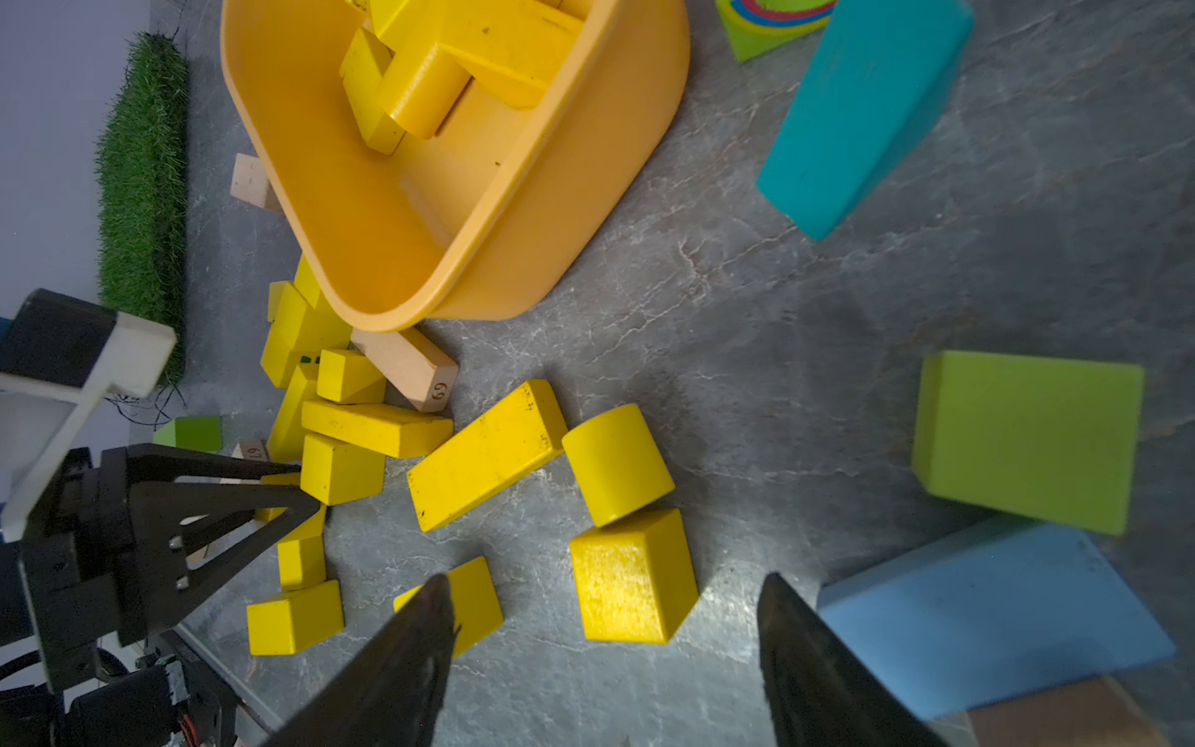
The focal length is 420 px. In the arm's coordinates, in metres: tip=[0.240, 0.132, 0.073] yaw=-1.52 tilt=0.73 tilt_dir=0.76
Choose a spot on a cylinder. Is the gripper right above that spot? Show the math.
Cylinder: at (618, 462)
Where the gripper would land: (671, 545)
Offset right in the image ~ -0.016 m
Offset up in the image ~ 0.024 m
Image right, in the arm's axes = (cos(yaw), sin(yaw)) = (cos(-1.52), sin(-1.52)) = (0.051, -0.999)
Image up, in the arm's axes = (-sin(yaw), cos(yaw)) = (0.999, 0.051)
Move = offset right * image right + offset up * image up = -0.016 * (0.051, -0.999) + 0.024 * (0.999, 0.051) = (0.023, 0.017) m
Target = tip + move = (0.240, 0.132) + (0.023, 0.017) = (0.263, 0.149) m
Length of the move = sqrt(0.023**2 + 0.017**2) = 0.029 m
Lined up (within 0.02 m)? 0.029 >= 0.02, so no
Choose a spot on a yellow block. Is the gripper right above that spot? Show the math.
Yellow block: at (633, 574)
Where the gripper would land: (671, 545)
Offset right in the image ~ -0.008 m
Offset up in the image ~ -0.008 m
Image right, in the arm's axes = (cos(yaw), sin(yaw)) = (cos(-1.52), sin(-1.52)) = (0.051, -0.999)
Image up, in the arm's axes = (-sin(yaw), cos(yaw)) = (0.999, 0.051)
Move = offset right * image right + offset up * image up = -0.008 * (0.051, -0.999) + (-0.008) * (0.999, 0.051) = (-0.008, 0.008) m
Target = tip + move = (0.240, 0.132) + (-0.008, 0.008) = (0.232, 0.140) m
Length of the move = sqrt((-0.008)**2 + 0.008**2) = 0.011 m
Lined up (within 0.02 m)? 0.011 < 0.02, so yes
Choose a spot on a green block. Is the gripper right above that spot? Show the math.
Green block: at (1029, 440)
Where the gripper would land: (671, 545)
Offset right in the image ~ 0.081 m
Offset up in the image ~ 0.035 m
Image right, in the arm's axes = (cos(yaw), sin(yaw)) = (cos(-1.52), sin(-1.52)) = (0.051, -0.999)
Image up, in the arm's axes = (-sin(yaw), cos(yaw)) = (0.999, 0.051)
Move = offset right * image right + offset up * image up = 0.081 * (0.051, -0.999) + 0.035 * (0.999, 0.051) = (0.039, -0.079) m
Target = tip + move = (0.240, 0.132) + (0.039, -0.079) = (0.279, 0.053) m
Length of the move = sqrt(0.039**2 + (-0.079)**2) = 0.088 m
Lined up (within 0.02 m)? 0.088 >= 0.02, so no
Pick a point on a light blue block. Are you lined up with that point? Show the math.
Light blue block: at (990, 620)
Where the gripper would land: (671, 545)
Offset right in the image ~ 0.076 m
Offset up in the image ~ -0.005 m
Image right, in the arm's axes = (cos(yaw), sin(yaw)) = (cos(-1.52), sin(-1.52)) = (0.051, -0.999)
Image up, in the arm's axes = (-sin(yaw), cos(yaw)) = (0.999, 0.051)
Move = offset right * image right + offset up * image up = 0.076 * (0.051, -0.999) + (-0.005) * (0.999, 0.051) = (-0.001, -0.076) m
Target = tip + move = (0.240, 0.132) + (-0.001, -0.076) = (0.239, 0.056) m
Length of the move = sqrt((-0.001)**2 + (-0.076)**2) = 0.076 m
Lined up (within 0.02 m)? 0.076 >= 0.02, so no
